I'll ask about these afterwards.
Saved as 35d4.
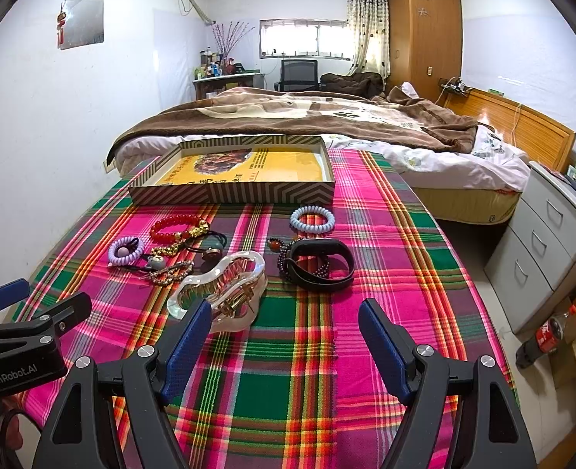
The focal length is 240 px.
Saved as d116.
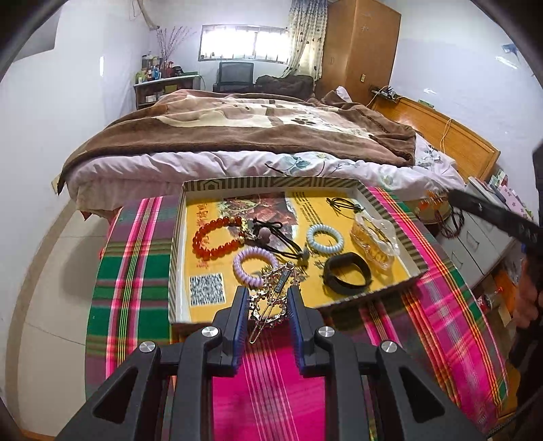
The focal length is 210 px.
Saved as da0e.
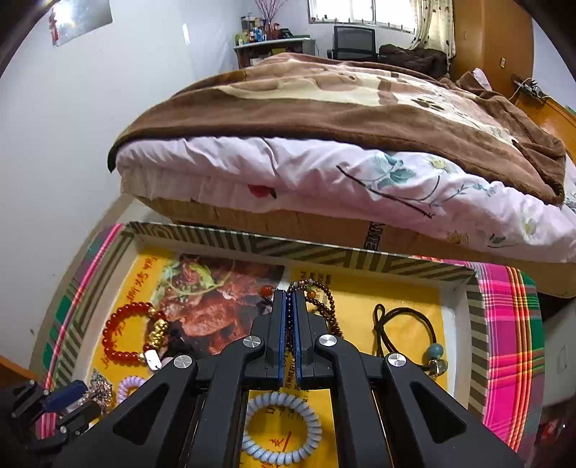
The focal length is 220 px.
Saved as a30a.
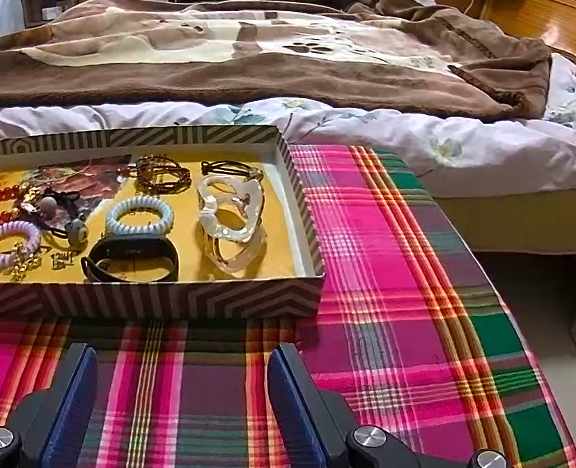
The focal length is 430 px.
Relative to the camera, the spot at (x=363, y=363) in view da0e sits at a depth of 7.1 cm.
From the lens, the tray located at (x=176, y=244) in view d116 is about 23.1 cm away.
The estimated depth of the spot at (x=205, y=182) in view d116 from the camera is 31.5 cm.
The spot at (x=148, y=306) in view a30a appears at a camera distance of 24.6 cm.
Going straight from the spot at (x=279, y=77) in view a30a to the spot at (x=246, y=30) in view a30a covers 47.1 cm.
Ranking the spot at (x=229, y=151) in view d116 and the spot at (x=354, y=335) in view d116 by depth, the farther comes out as the spot at (x=229, y=151) in view d116.
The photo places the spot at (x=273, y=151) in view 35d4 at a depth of 49.5 cm.
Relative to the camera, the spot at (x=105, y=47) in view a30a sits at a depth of 92.6 cm.
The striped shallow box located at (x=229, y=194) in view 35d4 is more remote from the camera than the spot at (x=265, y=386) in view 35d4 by 17.7 cm.
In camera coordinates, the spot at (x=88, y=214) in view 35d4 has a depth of 32.6 cm.
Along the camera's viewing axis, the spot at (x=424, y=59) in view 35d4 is 146.2 cm out.
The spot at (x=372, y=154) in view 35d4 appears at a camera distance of 50.9 cm.
